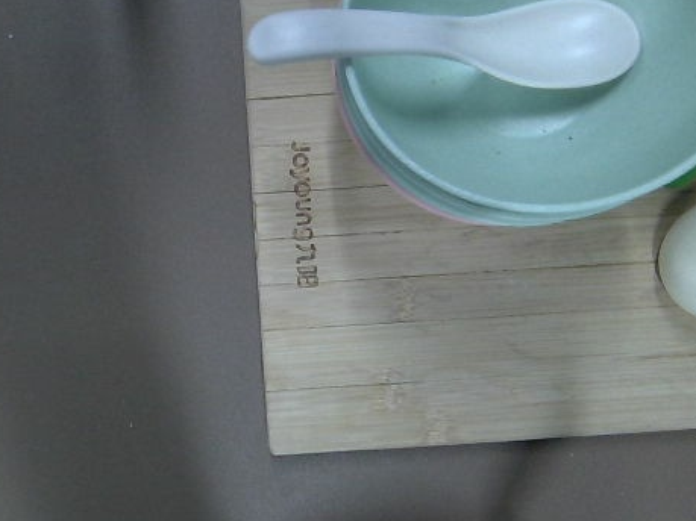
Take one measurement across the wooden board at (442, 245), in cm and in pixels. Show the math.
Physical size ≈ 20.0 cm
Opposite edges: (256, 256), (665, 232)
Apparent size = sqrt((665 - 256)^2 + (256 - 232)^2) = 410 px
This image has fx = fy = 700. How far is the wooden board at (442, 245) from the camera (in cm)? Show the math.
Distance = focal length * physical size / apparent size = 700 * 20.0 / 410 = 34.1 cm
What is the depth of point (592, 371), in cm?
34.8
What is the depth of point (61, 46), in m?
0.348
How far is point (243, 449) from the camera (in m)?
0.366
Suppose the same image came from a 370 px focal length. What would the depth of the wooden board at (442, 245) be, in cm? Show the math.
Distance = focal length * physical size / apparent size = 370 * 20.0 / 410 = 18.0 cm
